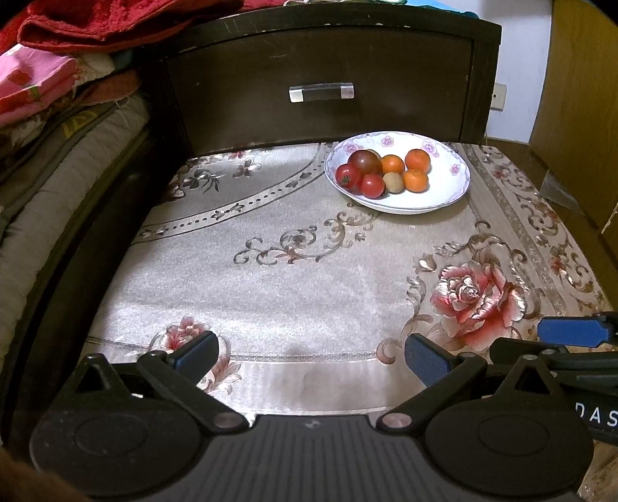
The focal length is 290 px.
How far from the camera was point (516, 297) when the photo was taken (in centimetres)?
22.2

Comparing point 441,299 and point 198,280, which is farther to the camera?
point 198,280

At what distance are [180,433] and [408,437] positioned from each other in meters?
0.050

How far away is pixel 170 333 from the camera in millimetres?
238

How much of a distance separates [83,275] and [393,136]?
0.443 m

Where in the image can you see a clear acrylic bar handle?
(321, 92)

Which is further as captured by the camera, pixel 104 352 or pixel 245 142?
pixel 245 142

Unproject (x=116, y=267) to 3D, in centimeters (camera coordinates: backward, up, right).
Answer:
(-30.0, 0.0, -24.4)

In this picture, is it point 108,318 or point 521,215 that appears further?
point 521,215

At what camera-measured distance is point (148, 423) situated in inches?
2.05

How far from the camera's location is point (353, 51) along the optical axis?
30.4 cm

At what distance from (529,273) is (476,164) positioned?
208 millimetres

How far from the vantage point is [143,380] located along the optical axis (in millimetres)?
80

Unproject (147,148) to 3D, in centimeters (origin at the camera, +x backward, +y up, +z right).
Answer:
(-38.5, 19.3, -26.8)

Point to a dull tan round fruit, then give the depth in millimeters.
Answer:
(393, 182), 312 millimeters

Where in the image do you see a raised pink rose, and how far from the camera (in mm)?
(477, 291), 235 mm

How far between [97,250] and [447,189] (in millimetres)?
429

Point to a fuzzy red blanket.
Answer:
(96,23)

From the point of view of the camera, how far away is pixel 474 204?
0.310 metres

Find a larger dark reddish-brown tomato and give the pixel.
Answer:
(364, 162)

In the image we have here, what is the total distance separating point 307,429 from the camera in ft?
0.187

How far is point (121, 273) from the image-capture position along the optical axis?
0.291m
